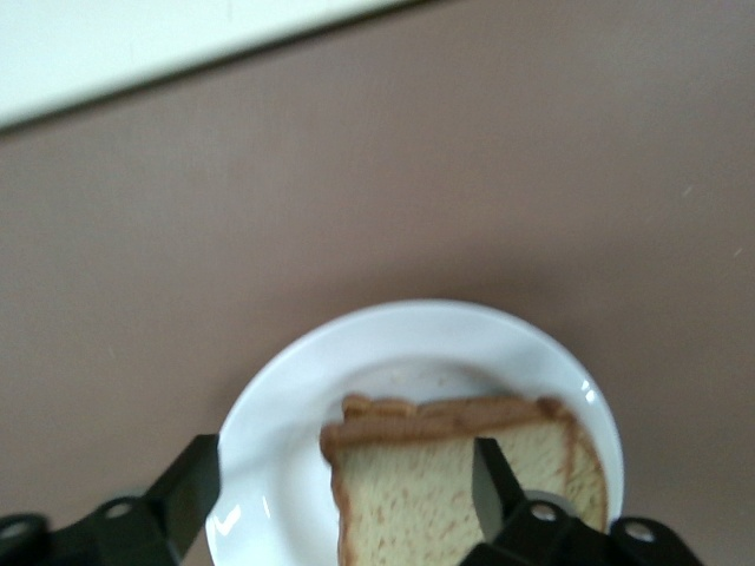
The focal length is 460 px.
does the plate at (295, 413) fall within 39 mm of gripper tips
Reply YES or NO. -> NO
